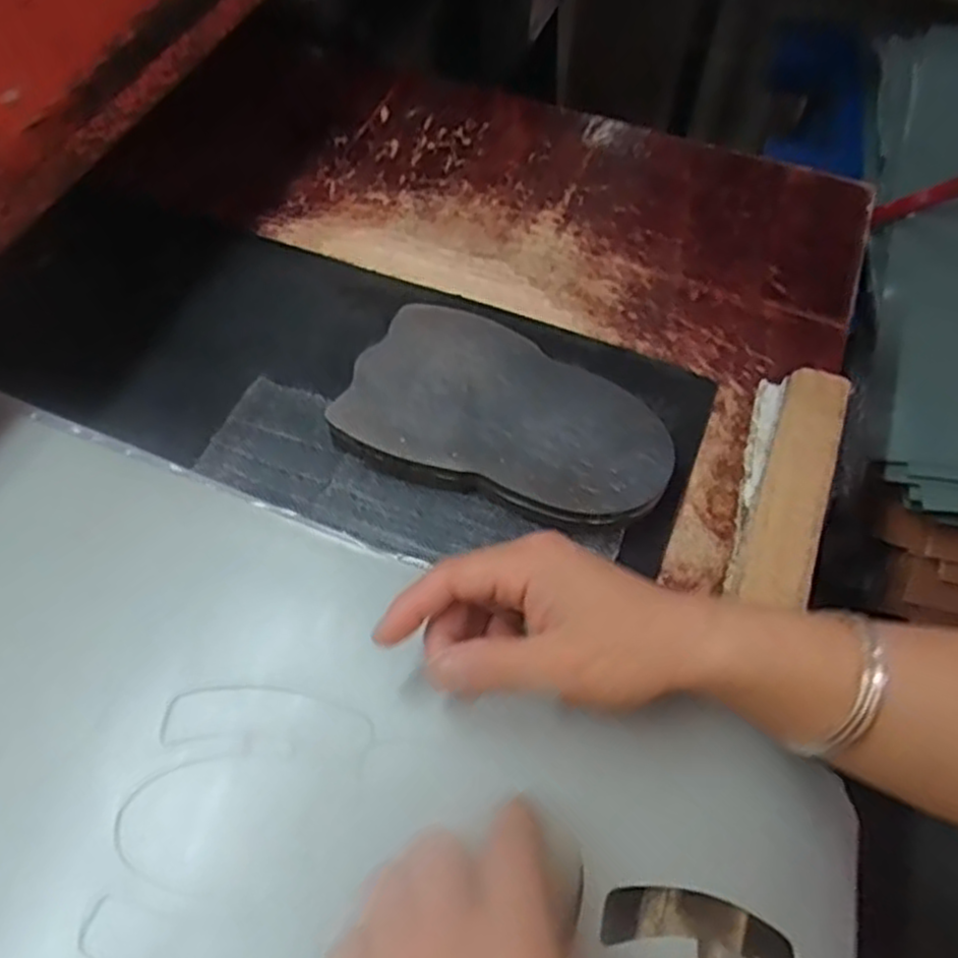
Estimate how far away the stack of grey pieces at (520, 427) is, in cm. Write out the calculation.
Edges: (357, 357), (671, 478)
Physical size: about 19.3 cm
Size in pixels = sqrt((671 - 357)^2 + (478 - 357)^2) = 337 px
Focal length: about 780 px
Depth = focal length * physical size / size in pixels = 780 * 19.3 / 337 = 44.7 cm
